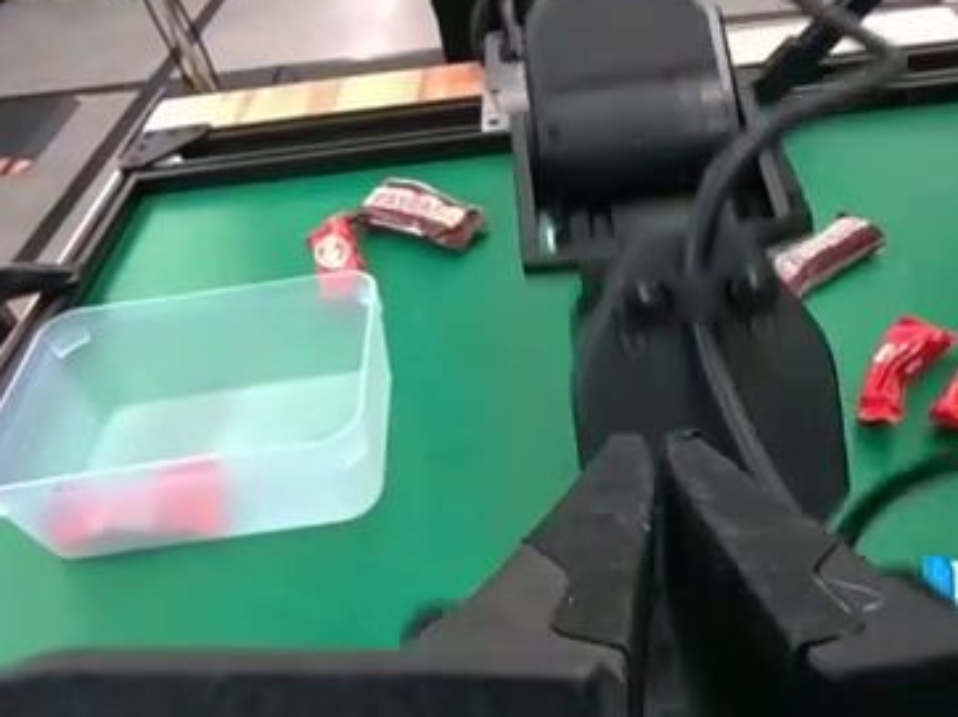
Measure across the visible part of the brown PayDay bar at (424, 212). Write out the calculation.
Real span ≈ 8.7 cm
Edges: (365, 196), (483, 228)
Apparent span = √((483 - 365)² + (228 - 196)²) = 122 px
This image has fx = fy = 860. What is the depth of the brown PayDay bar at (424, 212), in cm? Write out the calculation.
Depth = focal length × real span / apparent span = 860 × 8.7 / 122 = 61.3 cm
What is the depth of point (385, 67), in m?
2.78
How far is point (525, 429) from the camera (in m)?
0.45
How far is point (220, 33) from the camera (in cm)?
313.8
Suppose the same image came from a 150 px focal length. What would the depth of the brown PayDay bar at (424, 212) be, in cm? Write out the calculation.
Depth = focal length × real span / apparent span = 150 × 8.7 / 122 = 10.7 cm
